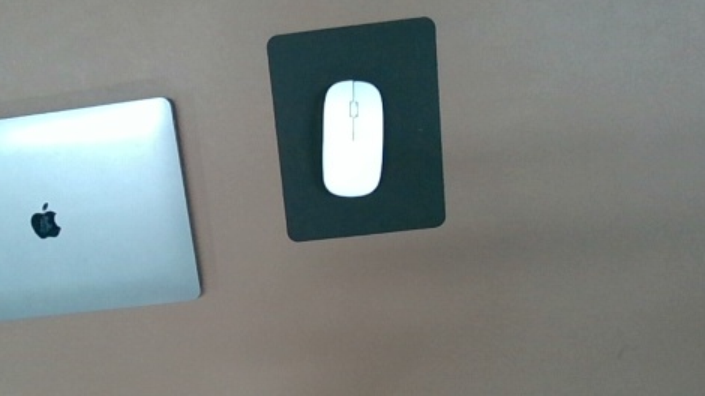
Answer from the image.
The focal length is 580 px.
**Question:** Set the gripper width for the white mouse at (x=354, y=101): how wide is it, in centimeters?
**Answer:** 5.7 centimeters.

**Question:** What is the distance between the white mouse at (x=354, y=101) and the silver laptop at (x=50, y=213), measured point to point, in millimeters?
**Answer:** 332 millimeters.

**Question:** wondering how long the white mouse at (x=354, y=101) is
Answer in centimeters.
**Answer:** 11.2 centimeters.

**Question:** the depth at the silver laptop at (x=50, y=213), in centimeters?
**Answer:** 60.7 centimeters.

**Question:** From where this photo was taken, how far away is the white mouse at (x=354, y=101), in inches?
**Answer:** 21.9 inches.

